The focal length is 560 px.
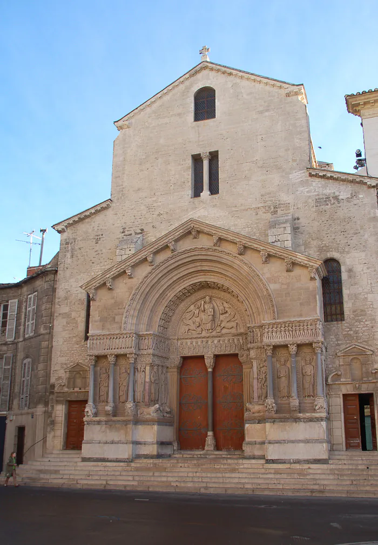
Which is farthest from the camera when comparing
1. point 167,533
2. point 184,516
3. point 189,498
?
point 189,498

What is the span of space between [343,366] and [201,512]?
28.5ft

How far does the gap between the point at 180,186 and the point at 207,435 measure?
947 cm

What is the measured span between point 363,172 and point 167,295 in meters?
10.7

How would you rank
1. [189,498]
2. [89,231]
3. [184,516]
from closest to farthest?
1. [184,516]
2. [189,498]
3. [89,231]

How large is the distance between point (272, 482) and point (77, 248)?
41.0 feet

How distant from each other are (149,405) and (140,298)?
11.7ft

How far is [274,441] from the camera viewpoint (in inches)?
627

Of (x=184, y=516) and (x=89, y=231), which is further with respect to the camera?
(x=89, y=231)

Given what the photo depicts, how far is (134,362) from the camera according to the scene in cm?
1839

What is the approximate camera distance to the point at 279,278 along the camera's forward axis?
57.1 ft

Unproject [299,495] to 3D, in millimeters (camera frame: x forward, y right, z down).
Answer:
(13297, 2645, 5322)

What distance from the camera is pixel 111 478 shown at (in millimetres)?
15961

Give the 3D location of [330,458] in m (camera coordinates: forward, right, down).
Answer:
(15.84, 4.03, 5.28)

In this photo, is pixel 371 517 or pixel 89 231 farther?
pixel 89 231

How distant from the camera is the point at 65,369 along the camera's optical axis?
21281 millimetres

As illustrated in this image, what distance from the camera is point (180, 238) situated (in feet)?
62.8

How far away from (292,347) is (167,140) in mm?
10654

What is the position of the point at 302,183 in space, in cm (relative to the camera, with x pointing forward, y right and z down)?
(2014, 408, -321)

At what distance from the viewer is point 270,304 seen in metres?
17.2

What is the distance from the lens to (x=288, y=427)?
1599 cm

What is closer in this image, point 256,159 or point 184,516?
point 184,516

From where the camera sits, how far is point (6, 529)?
9164mm
